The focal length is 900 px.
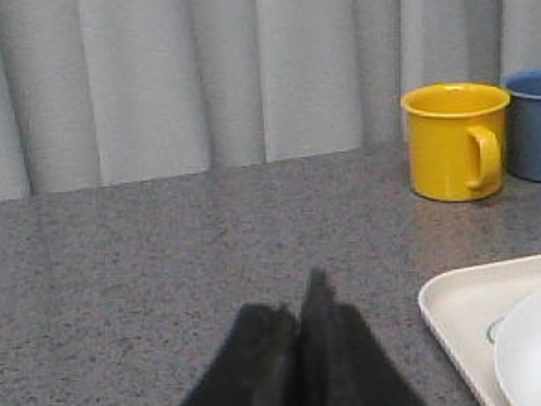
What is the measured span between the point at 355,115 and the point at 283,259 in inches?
8.68

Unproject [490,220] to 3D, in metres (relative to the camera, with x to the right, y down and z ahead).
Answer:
(0.151, 0.012, 0.617)

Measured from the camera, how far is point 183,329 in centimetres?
52.0

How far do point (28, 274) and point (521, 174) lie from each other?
364mm

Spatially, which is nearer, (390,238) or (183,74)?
(390,238)

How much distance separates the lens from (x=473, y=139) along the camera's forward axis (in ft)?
2.05

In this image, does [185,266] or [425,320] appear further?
[185,266]

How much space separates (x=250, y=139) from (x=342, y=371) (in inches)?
26.89

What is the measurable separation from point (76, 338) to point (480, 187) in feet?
0.99

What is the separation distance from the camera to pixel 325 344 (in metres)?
0.10

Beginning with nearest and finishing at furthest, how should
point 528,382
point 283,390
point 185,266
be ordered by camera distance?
point 283,390, point 528,382, point 185,266

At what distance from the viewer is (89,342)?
20.35 inches

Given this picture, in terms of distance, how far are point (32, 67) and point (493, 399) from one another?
0.46 m

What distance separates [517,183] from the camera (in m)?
0.67

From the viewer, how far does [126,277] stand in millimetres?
589

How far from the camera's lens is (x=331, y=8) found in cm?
73.3

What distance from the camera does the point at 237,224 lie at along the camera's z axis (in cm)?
65.6

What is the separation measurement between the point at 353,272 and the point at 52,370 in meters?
0.19

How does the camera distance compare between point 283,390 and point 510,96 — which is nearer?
point 283,390

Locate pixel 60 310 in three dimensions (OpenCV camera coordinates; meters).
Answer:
(-0.127, 0.065, 0.555)

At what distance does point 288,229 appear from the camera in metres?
0.64

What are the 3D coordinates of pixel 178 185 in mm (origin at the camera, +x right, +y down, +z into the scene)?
(-75, -14, 739)

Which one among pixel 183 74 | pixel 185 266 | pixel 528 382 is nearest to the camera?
pixel 528 382
